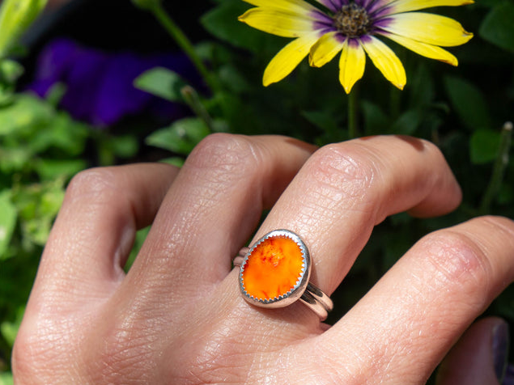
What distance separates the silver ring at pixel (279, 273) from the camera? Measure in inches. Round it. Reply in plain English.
The silver ring at pixel (279, 273) appears at a camera distance of 8 inches.

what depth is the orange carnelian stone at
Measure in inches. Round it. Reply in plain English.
In camera coordinates, the orange carnelian stone has a depth of 8 inches.

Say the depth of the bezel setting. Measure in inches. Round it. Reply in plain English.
From the lens, the bezel setting is about 8 inches away.

